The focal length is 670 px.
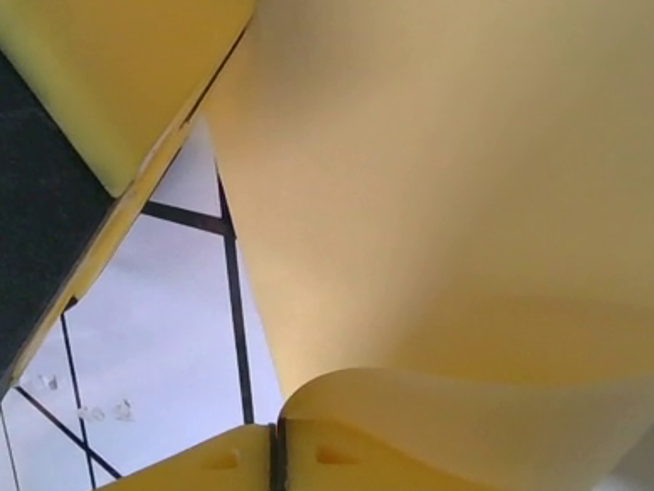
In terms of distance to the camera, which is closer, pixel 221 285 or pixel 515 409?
pixel 515 409

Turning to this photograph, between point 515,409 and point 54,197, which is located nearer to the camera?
point 54,197

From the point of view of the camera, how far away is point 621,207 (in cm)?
8.2

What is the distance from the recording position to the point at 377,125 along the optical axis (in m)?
0.104

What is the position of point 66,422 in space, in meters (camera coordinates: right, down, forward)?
(-0.099, 0.067, 0.246)

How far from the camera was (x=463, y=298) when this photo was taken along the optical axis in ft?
0.333

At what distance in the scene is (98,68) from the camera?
0.069 m

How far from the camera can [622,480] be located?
0.092 m

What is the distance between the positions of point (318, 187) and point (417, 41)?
0.033m

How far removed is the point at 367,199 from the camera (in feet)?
0.360

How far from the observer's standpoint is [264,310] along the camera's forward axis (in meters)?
0.138

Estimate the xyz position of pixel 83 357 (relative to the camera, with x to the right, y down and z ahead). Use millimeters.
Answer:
(-81, 37, 216)

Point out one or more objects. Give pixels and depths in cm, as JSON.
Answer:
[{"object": "paper", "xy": [501, 89], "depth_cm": 8.8}]

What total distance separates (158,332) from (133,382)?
0.095 feet

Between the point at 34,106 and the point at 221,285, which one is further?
the point at 221,285

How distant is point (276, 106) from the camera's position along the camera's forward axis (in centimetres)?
11.9

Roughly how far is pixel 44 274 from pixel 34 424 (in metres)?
0.241
